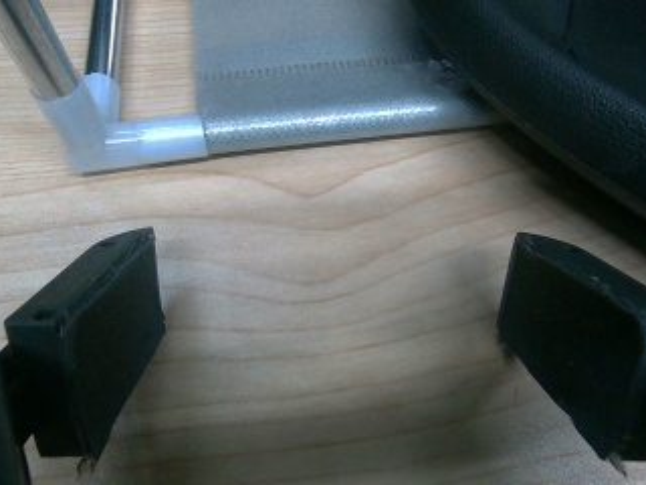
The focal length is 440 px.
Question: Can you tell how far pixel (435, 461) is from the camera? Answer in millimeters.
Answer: approximately 89 mm

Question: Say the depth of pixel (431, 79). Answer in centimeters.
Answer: approximately 12.9 cm

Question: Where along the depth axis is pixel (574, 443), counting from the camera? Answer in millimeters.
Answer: approximately 93 mm

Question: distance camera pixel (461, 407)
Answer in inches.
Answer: approximately 3.7 in

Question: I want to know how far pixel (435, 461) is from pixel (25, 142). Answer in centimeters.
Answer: approximately 13.1 cm

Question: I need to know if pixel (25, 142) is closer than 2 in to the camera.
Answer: no

